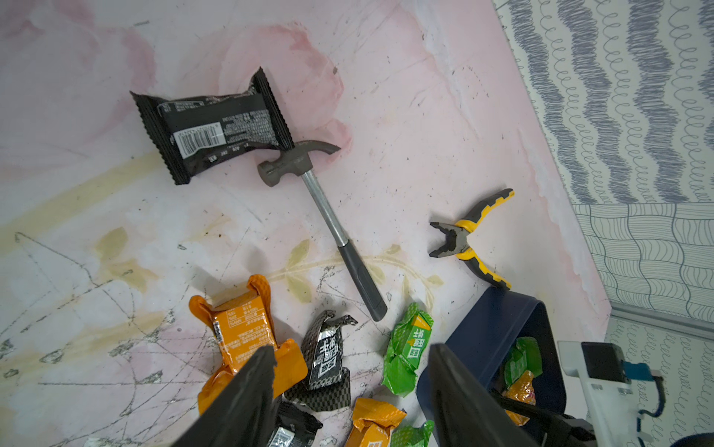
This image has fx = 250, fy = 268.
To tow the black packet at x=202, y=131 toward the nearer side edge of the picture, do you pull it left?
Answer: yes
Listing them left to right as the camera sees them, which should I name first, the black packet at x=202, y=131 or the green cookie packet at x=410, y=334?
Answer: the black packet
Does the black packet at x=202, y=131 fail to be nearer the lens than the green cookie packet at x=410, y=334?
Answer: no
